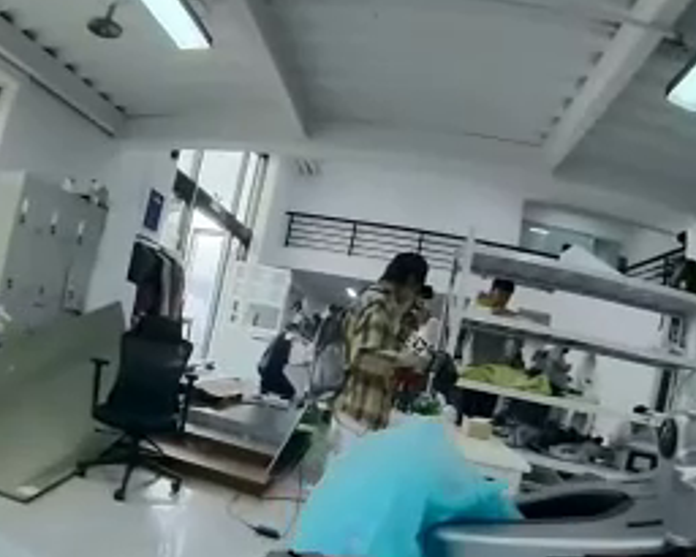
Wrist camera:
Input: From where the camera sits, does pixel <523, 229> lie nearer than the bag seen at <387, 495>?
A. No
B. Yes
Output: A. No
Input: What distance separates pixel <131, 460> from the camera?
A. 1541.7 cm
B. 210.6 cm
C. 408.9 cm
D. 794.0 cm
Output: B. 210.6 cm
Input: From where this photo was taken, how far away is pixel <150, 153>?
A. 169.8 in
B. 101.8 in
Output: A. 169.8 in
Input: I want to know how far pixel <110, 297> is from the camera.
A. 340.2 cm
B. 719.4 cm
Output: A. 340.2 cm
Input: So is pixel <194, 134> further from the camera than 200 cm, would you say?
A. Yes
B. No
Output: A. Yes
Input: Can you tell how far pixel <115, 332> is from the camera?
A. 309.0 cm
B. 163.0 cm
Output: A. 309.0 cm
